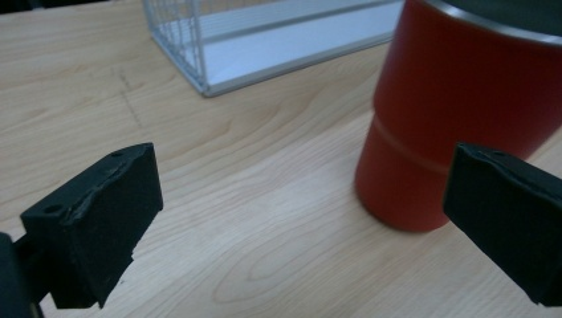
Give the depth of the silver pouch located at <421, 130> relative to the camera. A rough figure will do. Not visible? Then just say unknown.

unknown

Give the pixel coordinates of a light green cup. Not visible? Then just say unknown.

unknown

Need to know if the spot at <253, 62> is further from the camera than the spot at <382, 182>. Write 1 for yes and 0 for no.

1

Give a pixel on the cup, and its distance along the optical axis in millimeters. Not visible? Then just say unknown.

<451, 119>, 129 mm

